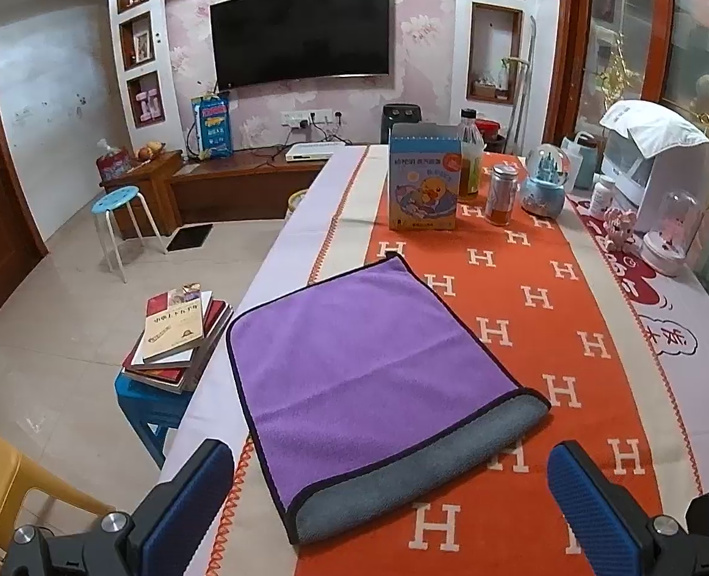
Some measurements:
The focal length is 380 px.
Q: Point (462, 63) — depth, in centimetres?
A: 185.0 centimeters
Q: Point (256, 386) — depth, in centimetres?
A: 41.8 centimeters
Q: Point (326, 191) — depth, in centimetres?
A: 84.8 centimeters
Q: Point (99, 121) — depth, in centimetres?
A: 286.9 centimeters
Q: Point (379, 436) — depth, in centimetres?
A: 35.8 centimeters
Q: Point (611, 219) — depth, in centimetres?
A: 61.8 centimeters
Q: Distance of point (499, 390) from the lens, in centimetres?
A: 39.3 centimeters
